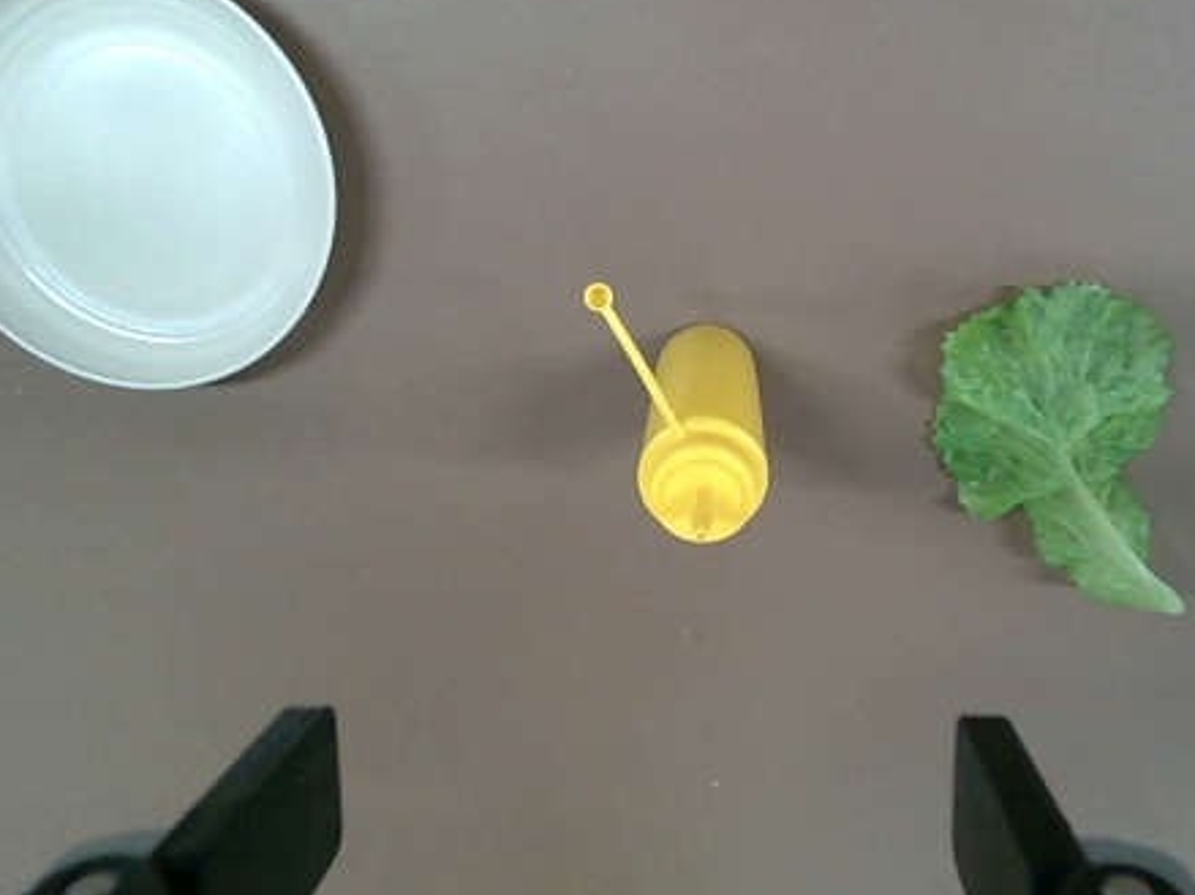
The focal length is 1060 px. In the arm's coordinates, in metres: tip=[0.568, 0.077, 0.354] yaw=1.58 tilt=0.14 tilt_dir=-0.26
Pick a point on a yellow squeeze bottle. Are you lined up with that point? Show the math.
Yellow squeeze bottle: pixel (703, 452)
Where the gripper would land: (722, 295)
Offset right in the image ≈ -0.002 m
Offset up in the image ≈ -0.028 m
Image right, in the arm's axes = (cos(yaw), sin(yaw)) = (cos(1.58), sin(1.58)) = (-0.009, 1.000)
Image up, in the arm's axes = (-sin(yaw), cos(yaw)) = (-1.000, -0.009)
Move = offset right · image right + offset up · image up = -0.002 · (-0.009, 1.000) + (-0.028) · (-1.000, -0.009) = (0.028, -0.002) m
New position = tip + move = (0.568, 0.077) + (0.028, -0.002) = (0.596, 0.075) m
Distance to move = √(0.028² + (-0.002)²) = 0.028 m
Lined up (within 0.02 m)? 0.028 ≥ 0.02, so no
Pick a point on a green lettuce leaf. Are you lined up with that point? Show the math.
Green lettuce leaf: pixel (1054, 376)
Where the gripper would land: (722, 295)
Offset right in the image ≈ 0.157 m
Offset up in the image ≈ -0.035 m
Image right, in the arm's axes = (cos(yaw), sin(yaw)) = (cos(1.58), sin(1.58)) = (-0.009, 1.000)
Image up, in the arm's axes = (-sin(yaw), cos(yaw)) = (-1.000, -0.009)
Move = offset right · image right + offset up · image up = 0.157 · (-0.009, 1.000) + (-0.035) · (-1.000, -0.009) = (0.034, 0.157) m
New position = tip + move = (0.568, 0.077) + (0.034, 0.157) = (0.602, 0.234) m
Distance to move = √(0.034² + 0.157²) = 0.161 m
Lined up (within 0.02 m)? 0.161 ≥ 0.02, so no
